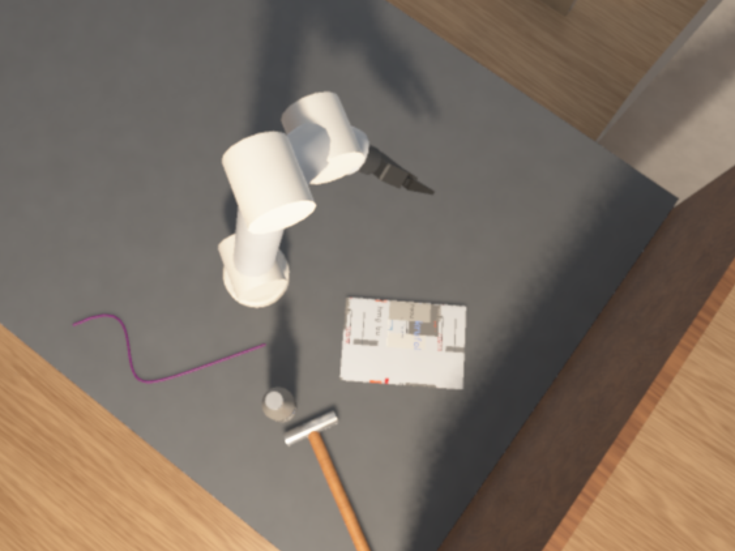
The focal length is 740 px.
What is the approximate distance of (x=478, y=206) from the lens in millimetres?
1618

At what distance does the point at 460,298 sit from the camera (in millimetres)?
1571

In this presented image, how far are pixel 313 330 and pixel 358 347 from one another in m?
0.10

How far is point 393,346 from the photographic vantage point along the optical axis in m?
1.53

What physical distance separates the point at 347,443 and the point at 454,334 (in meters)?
0.31

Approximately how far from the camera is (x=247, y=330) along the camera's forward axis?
1.53 m

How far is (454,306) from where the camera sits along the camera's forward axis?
155.8cm

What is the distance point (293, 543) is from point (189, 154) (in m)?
0.84

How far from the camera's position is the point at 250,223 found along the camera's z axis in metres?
1.05

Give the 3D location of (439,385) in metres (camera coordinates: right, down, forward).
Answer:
(0.146, 0.224, 1.519)

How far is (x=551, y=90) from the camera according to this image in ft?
8.81

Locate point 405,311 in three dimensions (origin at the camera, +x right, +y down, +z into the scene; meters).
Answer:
(0.079, 0.075, 1.550)

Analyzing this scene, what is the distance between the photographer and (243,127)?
163.4 centimetres

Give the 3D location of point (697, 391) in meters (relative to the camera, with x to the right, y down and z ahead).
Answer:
(1.076, 0.377, 2.469)

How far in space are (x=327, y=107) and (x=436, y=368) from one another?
0.61 m

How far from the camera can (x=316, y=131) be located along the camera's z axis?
3.812 ft

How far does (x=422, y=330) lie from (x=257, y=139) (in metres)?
0.64
